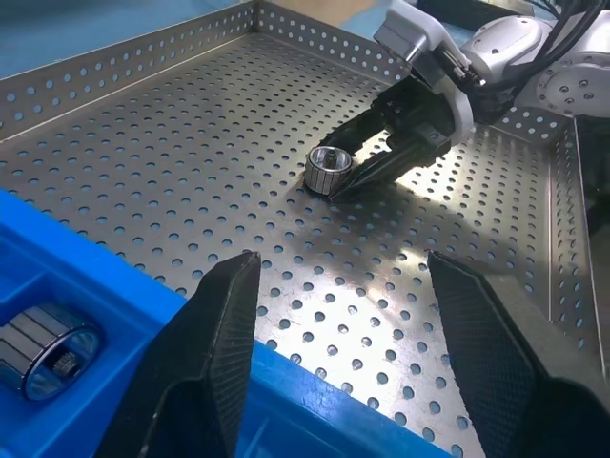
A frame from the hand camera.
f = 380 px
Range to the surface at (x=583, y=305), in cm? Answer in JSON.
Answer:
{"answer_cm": 23.3}
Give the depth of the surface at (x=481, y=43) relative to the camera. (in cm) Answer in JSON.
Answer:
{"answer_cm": 28.2}
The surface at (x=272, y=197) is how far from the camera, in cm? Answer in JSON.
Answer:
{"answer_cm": 28.0}
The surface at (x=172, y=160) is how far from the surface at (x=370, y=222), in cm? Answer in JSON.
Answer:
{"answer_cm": 15.8}
